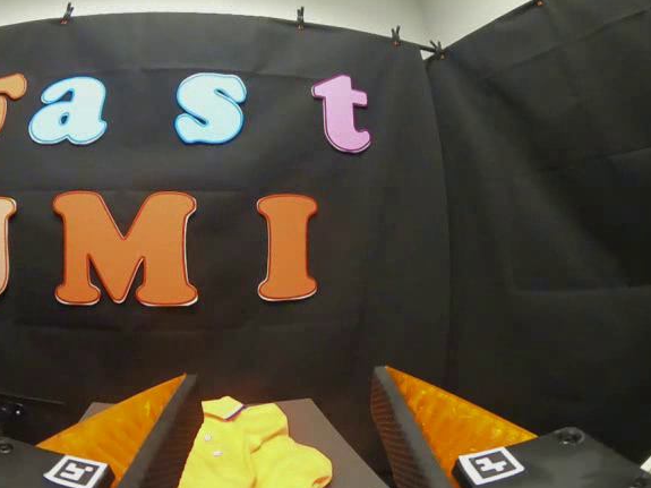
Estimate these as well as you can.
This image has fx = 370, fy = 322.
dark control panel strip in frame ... No.
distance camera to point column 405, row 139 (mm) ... 1234
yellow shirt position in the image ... column 247, row 469
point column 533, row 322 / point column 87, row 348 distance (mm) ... 1236
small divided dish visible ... No.
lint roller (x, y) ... No lint roller visible.
